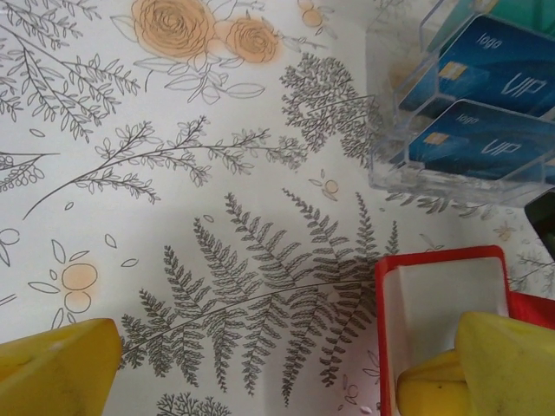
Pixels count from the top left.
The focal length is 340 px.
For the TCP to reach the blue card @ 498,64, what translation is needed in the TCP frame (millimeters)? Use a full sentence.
Your fingertips get to the blue card @ 498,64 if you move the hand 98 millimeters right, 64 millimeters up and 99 millimeters forward.
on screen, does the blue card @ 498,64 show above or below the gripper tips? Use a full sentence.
In the 2D image, the blue card @ 498,64 is above the gripper tips.
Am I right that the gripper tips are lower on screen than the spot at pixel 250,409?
No.
